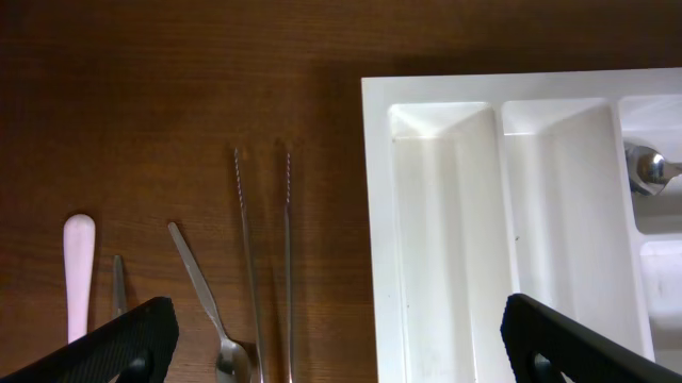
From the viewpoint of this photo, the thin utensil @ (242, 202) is 27.2 cm away.
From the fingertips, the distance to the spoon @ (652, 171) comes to 29.7 cm.
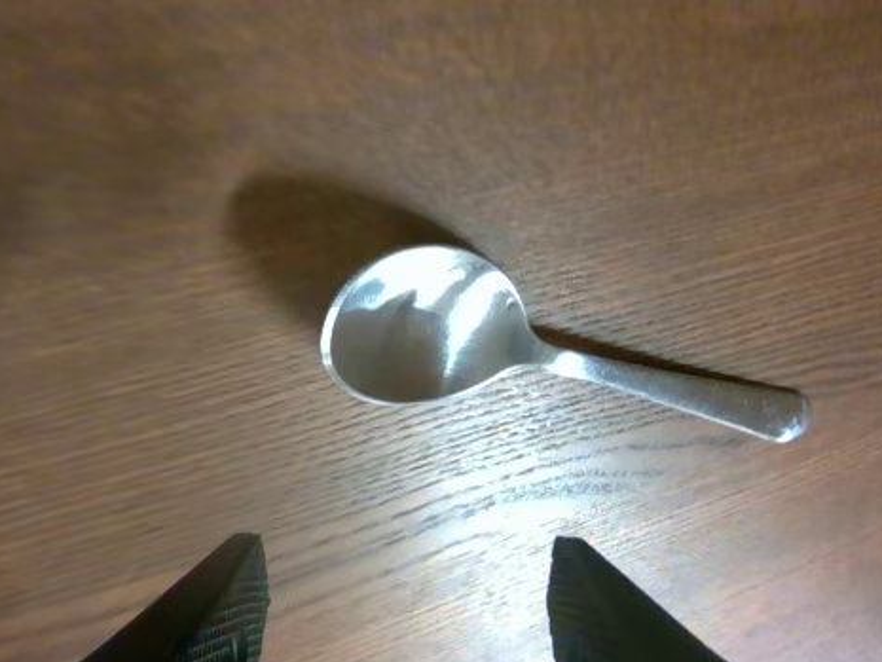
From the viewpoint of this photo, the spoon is 15.3 cm away.
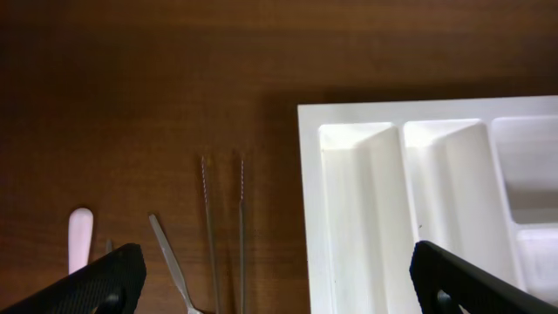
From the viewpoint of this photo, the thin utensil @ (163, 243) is 27.9 cm away.
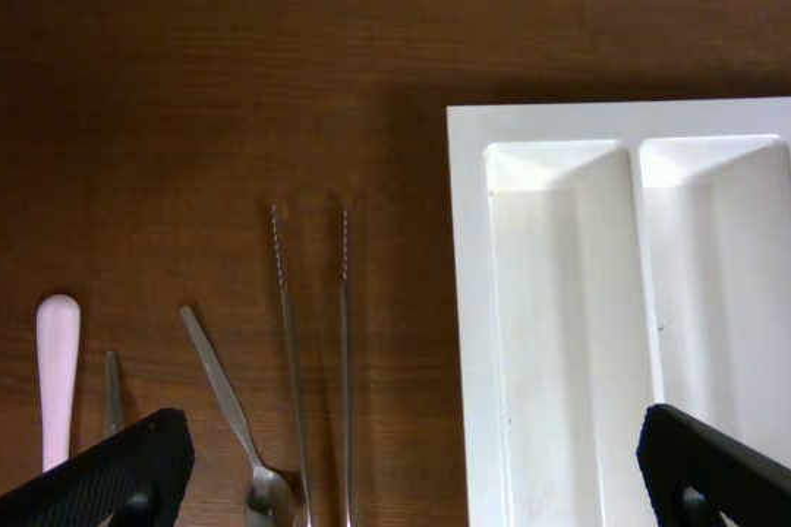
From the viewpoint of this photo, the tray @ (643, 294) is 22.8 cm away.
